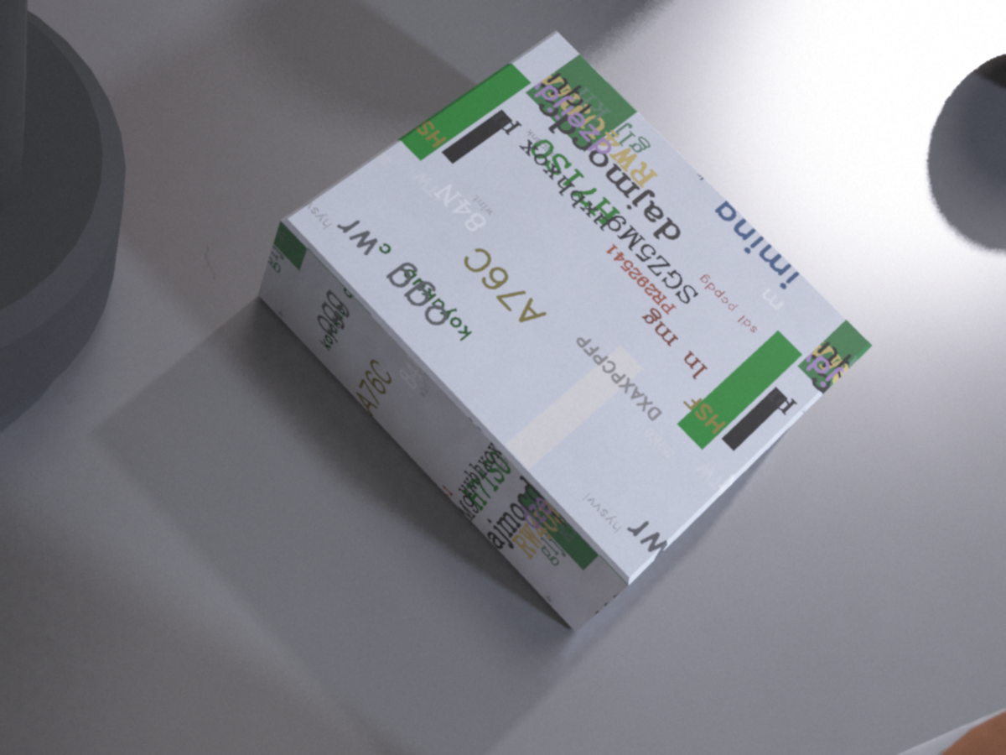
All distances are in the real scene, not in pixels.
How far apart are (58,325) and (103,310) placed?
0.086 feet

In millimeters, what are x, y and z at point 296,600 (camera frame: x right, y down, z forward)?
(-36, 39, 277)

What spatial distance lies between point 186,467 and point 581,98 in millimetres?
103

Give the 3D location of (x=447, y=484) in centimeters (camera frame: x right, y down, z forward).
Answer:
(-1.0, 2.0, 29.0)

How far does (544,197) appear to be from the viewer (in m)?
0.293

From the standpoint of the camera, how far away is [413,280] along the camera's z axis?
0.277 metres

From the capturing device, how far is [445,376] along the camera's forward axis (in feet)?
0.889

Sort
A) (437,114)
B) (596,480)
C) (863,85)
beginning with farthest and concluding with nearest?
1. (863,85)
2. (437,114)
3. (596,480)

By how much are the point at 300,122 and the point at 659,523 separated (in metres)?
0.114

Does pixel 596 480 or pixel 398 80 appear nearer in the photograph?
pixel 596 480

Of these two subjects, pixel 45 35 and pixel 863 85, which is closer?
pixel 45 35

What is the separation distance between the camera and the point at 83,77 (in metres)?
0.271

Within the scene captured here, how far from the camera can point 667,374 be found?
284 mm

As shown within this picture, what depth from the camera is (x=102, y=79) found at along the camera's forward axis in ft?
1.021

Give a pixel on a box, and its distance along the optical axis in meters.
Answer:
[557,321], 0.282 meters

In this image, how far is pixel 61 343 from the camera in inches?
10.52

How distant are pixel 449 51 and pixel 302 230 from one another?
3.17 inches

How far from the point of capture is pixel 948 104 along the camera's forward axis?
373mm
